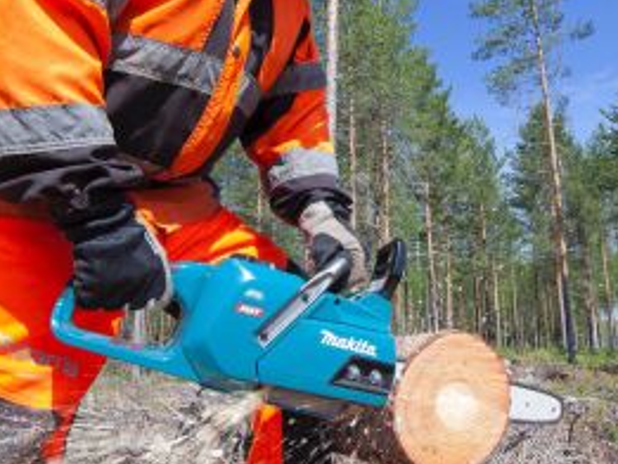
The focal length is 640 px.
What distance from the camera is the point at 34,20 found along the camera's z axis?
1569mm

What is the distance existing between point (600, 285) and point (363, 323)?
144 feet

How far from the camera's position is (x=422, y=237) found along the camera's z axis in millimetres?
28610

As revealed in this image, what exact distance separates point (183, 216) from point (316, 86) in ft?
2.37

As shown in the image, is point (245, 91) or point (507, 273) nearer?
point (245, 91)

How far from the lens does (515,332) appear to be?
48.1 meters

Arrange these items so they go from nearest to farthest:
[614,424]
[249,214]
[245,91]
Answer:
[245,91] → [614,424] → [249,214]

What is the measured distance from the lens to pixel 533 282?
146 ft

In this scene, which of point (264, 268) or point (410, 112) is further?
point (410, 112)

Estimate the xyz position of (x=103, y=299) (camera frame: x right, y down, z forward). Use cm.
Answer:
(-45, 15, 161)

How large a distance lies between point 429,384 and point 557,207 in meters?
17.9

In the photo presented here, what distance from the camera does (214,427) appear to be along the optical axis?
88.2 inches

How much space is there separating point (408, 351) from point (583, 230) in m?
32.6

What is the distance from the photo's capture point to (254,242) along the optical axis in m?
2.24

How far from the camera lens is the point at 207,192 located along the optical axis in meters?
2.23

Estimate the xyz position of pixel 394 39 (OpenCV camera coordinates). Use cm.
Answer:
(246, -553, 1781)

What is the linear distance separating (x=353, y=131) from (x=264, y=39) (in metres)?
17.6

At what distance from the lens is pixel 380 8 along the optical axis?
17.2m

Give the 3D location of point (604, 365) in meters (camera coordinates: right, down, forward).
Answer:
(7.35, 3.36, 15.01)

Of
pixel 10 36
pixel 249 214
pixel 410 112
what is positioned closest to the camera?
pixel 10 36

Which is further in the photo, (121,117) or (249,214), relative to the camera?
(249,214)

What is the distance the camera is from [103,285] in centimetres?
158

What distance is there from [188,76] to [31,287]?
667 mm
